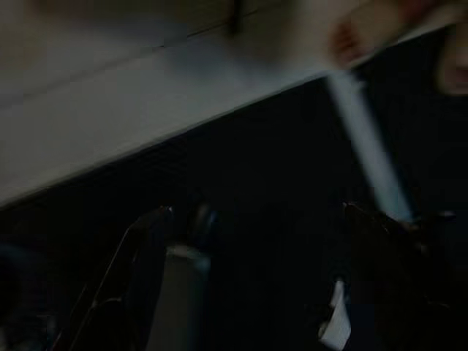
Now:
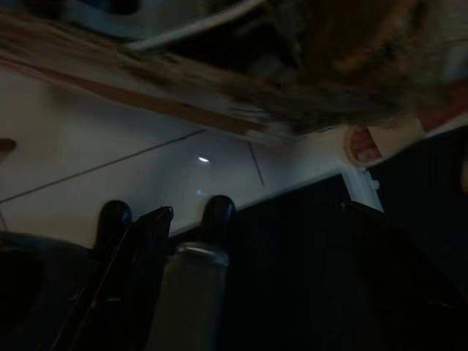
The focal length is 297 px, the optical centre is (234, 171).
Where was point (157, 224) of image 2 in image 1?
on the gripper
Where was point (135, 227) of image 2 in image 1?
on the gripper
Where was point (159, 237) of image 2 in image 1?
on the gripper
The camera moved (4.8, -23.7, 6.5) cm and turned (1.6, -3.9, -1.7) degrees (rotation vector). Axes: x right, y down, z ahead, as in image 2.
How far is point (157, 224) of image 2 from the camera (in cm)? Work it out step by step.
Match in image 1: it moves with the camera, so can't triangulate
Depth ≈ 9.6 cm
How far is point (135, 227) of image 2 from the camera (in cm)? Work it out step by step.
Match in image 1: it moves with the camera, so can't triangulate
Depth ≈ 9.1 cm
